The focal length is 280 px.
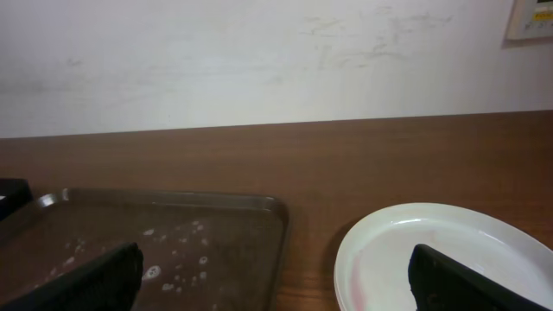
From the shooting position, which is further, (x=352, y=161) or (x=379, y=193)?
(x=352, y=161)

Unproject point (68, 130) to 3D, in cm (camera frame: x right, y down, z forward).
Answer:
(-52.9, -6.1, 71.5)

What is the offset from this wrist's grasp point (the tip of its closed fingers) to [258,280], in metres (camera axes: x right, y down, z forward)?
(-0.015, 0.093, 0.189)

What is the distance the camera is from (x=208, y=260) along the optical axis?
12.29 inches

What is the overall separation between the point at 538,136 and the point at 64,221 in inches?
30.41

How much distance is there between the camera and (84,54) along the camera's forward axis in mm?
613

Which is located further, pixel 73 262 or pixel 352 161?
pixel 352 161

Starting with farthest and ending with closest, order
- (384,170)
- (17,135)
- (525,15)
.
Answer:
1. (17,135)
2. (525,15)
3. (384,170)

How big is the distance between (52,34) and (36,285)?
1.780ft

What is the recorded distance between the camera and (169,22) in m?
0.563

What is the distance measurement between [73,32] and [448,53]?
77.1 cm

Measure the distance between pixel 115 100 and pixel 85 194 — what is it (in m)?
0.296

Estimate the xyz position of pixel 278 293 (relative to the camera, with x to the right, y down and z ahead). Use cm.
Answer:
(0.5, 13.4, 26.9)

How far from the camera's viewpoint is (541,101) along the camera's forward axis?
0.557 metres

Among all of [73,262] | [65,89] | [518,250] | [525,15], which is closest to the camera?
[518,250]

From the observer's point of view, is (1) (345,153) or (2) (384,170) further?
(1) (345,153)

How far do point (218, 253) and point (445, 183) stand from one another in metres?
0.321

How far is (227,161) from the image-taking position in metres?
0.513

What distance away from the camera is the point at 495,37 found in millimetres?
513

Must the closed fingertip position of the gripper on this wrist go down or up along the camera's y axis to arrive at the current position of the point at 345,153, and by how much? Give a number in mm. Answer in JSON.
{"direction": "up", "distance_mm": 37}

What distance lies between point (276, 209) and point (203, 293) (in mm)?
136

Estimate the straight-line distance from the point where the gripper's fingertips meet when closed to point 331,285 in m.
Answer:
0.207

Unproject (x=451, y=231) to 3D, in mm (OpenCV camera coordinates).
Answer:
(191, 82, 299)

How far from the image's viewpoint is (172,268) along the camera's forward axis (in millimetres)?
307

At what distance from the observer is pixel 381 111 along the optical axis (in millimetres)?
608

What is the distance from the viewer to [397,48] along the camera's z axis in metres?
0.543

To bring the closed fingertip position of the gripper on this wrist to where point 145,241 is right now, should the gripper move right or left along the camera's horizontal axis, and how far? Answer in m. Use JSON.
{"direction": "left", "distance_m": 0.160}
